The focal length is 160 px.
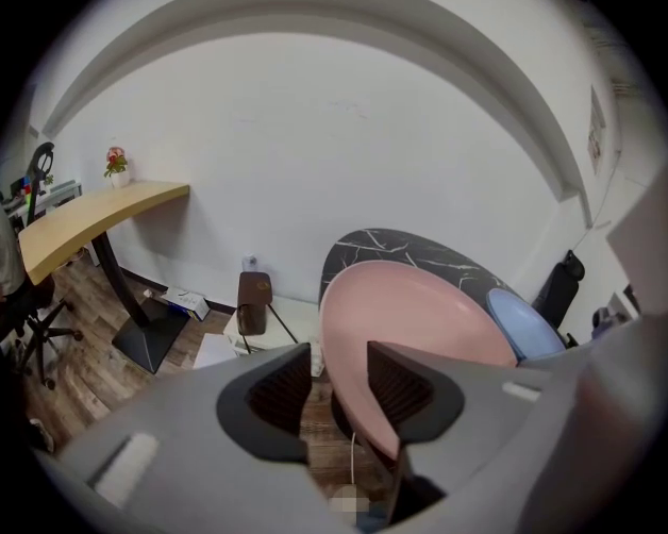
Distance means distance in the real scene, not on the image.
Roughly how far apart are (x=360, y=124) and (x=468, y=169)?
0.436 metres

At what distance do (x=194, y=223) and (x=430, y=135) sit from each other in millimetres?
969

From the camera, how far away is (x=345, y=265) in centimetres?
26.3

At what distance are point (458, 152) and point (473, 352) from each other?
641mm

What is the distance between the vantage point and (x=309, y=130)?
15.73 inches

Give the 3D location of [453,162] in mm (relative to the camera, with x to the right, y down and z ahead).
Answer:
(428, -379, 428)

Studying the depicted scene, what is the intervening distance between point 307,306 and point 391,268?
53.4 cm

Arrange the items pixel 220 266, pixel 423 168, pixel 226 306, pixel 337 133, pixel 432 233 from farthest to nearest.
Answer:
1. pixel 226 306
2. pixel 220 266
3. pixel 432 233
4. pixel 423 168
5. pixel 337 133

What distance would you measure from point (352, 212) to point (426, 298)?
0.414 m

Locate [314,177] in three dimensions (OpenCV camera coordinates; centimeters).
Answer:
(-6.5, -29.4, 47.9)

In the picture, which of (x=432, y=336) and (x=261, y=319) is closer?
(x=432, y=336)

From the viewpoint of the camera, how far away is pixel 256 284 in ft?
1.683

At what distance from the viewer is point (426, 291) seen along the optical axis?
214 millimetres

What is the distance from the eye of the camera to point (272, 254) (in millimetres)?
629

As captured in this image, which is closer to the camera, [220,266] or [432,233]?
[432,233]

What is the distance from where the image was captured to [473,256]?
0.611 metres

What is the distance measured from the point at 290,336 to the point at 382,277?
19.40 inches

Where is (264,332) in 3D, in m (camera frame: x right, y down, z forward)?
(-0.266, 0.249, 0.558)

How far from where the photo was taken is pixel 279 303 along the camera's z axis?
66.8cm

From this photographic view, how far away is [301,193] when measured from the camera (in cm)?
50.6

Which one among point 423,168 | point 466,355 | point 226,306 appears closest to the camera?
point 466,355

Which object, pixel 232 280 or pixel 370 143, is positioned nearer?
pixel 370 143

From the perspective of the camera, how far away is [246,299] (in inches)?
17.94
